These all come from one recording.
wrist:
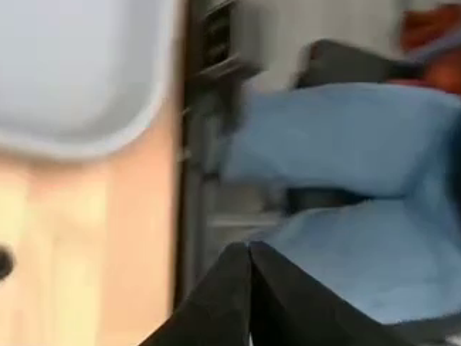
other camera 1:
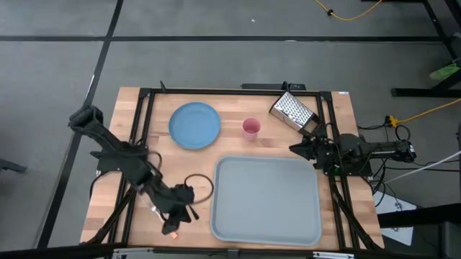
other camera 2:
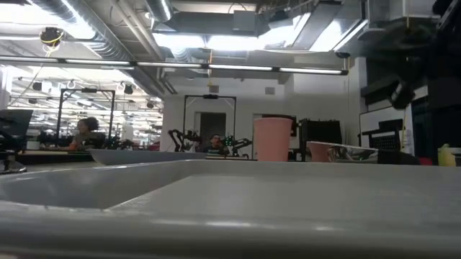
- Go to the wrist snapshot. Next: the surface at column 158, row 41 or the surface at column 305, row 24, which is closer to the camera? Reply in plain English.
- The surface at column 158, row 41 is closest.
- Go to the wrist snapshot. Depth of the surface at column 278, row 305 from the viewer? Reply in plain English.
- I'd say 2.9 inches.
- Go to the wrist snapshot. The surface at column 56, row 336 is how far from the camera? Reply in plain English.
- Roughly 9.1 inches from the viewpoint.
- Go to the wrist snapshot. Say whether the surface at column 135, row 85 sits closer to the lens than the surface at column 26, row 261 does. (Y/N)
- N
